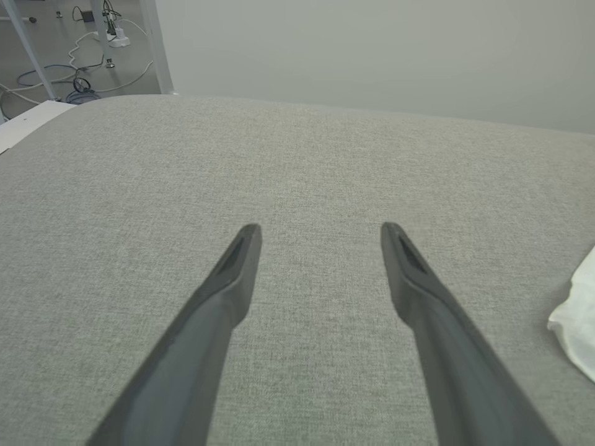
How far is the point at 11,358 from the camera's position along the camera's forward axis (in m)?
0.16

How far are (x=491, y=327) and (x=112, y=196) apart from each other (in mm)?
285

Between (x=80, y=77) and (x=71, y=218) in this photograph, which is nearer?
(x=71, y=218)

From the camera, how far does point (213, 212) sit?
0.23m

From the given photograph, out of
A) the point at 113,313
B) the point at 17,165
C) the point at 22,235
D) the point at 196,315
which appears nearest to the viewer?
the point at 196,315

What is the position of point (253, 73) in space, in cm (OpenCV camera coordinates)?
(-8.7, -29.9, 59.4)

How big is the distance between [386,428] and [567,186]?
0.29 meters

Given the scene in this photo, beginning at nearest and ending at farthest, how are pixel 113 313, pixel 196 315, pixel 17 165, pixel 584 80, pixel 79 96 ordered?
pixel 196 315
pixel 113 313
pixel 17 165
pixel 584 80
pixel 79 96

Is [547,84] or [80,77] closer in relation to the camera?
[547,84]

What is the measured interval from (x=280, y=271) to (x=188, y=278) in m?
0.06

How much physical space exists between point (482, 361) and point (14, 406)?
204mm

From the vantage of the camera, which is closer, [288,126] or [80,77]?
[288,126]

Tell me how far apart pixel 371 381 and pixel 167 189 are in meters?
0.20

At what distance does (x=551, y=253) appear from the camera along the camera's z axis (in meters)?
0.22

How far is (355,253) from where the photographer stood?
0.21 metres

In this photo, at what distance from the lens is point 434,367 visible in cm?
6.3

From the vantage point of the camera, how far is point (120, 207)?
23.3 cm

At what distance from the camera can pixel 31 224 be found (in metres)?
0.22

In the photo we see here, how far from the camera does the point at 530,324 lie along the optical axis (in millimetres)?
181

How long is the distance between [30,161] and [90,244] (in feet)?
0.49

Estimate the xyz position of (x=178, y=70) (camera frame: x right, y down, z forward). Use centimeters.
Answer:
(-24.0, -30.8, 60.5)

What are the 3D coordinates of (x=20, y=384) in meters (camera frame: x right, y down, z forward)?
(-0.140, 0.082, 0.152)

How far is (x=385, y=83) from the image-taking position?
58.5 cm
